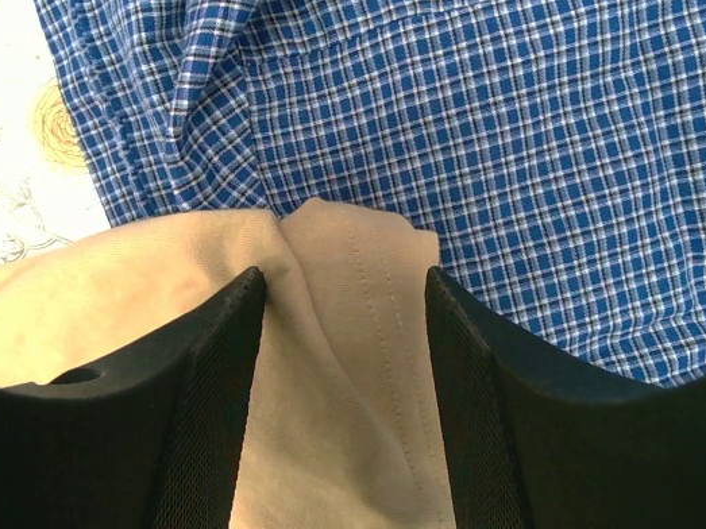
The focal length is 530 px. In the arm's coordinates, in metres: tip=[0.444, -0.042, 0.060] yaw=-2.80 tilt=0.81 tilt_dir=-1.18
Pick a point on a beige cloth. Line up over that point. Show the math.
Beige cloth: at (343, 451)
Where the gripper would land: (346, 270)
Offset right in the image: about 0.000 m
Offset up in the image: about -0.055 m
Image right, in the arm's axes = (cos(yaw), sin(yaw)) = (cos(-2.80), sin(-2.80)) = (-0.942, -0.335)
Image up, in the arm's axes = (-sin(yaw), cos(yaw)) = (0.335, -0.942)
Move = offset right * image right + offset up * image up = 0.000 * (-0.942, -0.335) + (-0.055) * (0.335, -0.942) = (-0.018, 0.052) m
Target = tip + move = (0.444, -0.042) + (-0.018, 0.052) = (0.426, 0.010) m
Length of the move = sqrt((-0.018)^2 + 0.052^2) = 0.055 m
Lined up before the move (within 0.02 m)? 0.055 >= 0.02, so no
